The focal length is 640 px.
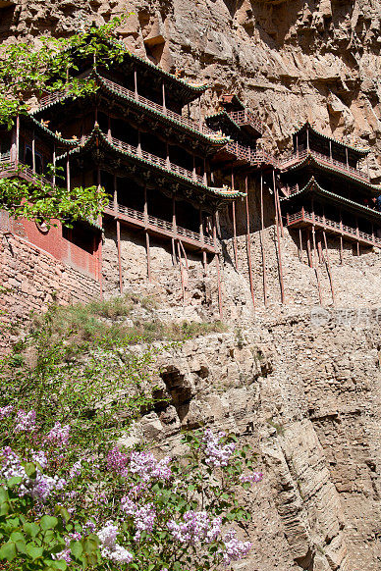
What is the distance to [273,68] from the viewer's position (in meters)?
42.9

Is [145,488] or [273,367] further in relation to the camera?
[273,367]

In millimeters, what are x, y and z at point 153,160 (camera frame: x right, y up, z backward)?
(-1782, 6064, -31680)

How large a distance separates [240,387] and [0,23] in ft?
83.2

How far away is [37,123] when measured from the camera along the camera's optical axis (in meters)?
25.5

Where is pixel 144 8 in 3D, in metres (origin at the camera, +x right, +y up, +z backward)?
(-2.47, 15.02, -35.78)

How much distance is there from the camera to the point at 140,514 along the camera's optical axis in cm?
726

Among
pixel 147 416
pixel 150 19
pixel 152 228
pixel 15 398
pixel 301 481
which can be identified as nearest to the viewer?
pixel 15 398

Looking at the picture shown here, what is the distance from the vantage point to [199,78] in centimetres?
3782

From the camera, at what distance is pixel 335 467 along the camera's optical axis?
21847 mm

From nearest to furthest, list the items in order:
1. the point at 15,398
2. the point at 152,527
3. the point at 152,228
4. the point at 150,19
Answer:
1. the point at 152,527
2. the point at 15,398
3. the point at 152,228
4. the point at 150,19

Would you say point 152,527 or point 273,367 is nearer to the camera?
point 152,527

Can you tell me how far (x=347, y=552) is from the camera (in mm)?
20249

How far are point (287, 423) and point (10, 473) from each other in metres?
14.5

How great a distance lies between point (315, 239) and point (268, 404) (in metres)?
21.8

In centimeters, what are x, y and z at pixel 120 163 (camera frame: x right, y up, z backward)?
(-314, 547, -2927)

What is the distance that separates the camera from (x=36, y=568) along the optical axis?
5104 millimetres

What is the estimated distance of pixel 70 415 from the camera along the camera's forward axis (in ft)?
33.0

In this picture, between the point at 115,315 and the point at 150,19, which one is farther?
the point at 150,19

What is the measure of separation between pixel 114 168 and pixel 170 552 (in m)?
23.4

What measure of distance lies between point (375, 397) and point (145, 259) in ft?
39.0

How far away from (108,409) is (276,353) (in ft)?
40.4

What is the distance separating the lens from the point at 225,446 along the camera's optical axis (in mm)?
8161
